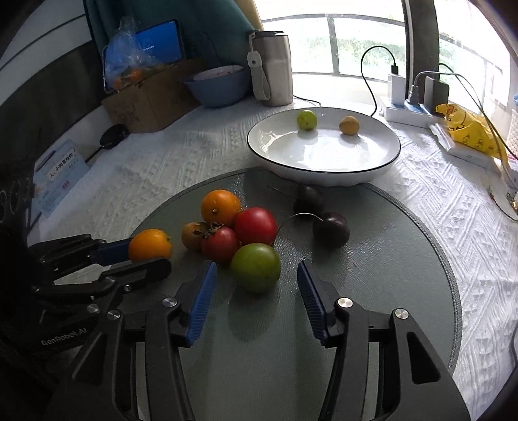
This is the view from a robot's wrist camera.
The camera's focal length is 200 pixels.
(1) what's the camera-frame offset from the white plate near [324, 172] to the green fruit near [256, 267] (left/right, up/down, forward/back)? (Unit: meters) No need to be exact. Positive means right and down and forward.
Solution: [-0.05, 0.06, -0.03]
(2) Would you say the green fruit near [256, 267] is narrower than 0.07 m? (yes/no)
Solution: Yes.
